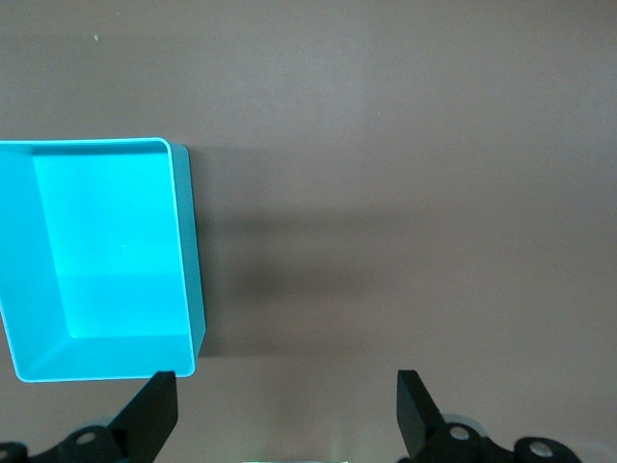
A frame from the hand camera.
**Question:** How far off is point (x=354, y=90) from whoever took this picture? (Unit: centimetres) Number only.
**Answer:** 51.5

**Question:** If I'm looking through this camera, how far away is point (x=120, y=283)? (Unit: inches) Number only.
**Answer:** 22.7

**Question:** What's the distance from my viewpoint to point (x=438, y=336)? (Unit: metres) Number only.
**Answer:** 0.619

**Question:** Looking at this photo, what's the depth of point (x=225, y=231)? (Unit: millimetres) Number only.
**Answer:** 562

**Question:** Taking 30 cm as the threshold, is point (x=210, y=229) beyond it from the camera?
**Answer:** yes

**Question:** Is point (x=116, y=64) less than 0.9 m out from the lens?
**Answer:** yes

